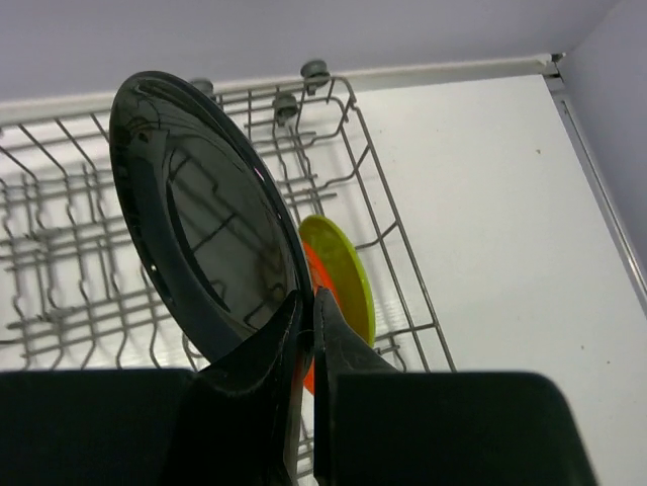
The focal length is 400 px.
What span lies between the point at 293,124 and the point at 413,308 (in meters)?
0.261

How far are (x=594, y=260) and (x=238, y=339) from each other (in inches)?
19.51

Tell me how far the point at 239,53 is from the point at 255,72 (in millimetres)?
37

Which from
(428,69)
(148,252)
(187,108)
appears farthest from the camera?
(428,69)

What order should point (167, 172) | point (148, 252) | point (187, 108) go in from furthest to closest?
1. point (148, 252)
2. point (167, 172)
3. point (187, 108)

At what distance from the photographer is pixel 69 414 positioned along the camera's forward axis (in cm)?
3.2

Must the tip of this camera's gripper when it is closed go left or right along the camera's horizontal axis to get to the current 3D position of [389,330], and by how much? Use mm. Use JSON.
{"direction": "right", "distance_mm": 75}

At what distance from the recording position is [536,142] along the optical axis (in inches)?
21.60

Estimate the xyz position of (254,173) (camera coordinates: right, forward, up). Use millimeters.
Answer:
(-24, 137, 25)

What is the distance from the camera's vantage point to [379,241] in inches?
17.39

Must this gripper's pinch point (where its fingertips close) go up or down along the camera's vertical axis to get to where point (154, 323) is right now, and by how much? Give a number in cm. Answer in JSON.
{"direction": "down", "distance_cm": 5.8}

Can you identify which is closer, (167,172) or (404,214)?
(167,172)

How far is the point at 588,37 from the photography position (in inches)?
22.49

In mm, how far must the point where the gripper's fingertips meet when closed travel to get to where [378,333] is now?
303

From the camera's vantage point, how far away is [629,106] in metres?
0.533

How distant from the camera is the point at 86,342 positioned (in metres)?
0.384

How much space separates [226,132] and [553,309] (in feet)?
1.566

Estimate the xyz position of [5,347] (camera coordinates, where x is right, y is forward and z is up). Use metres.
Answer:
(-0.301, 0.372, -0.096)

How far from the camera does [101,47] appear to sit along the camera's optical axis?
0.395 metres

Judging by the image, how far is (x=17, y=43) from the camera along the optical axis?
36.8 cm

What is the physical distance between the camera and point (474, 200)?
50.5 cm

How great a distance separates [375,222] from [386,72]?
0.763 ft

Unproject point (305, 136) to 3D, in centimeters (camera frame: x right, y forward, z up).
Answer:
(-2.4, 48.7, 13.3)

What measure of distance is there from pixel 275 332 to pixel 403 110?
19.01 inches

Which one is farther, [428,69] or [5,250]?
[428,69]

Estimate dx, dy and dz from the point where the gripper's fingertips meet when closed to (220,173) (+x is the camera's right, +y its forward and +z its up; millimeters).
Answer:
(-41, 27, 51)

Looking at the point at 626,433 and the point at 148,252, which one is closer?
the point at 148,252
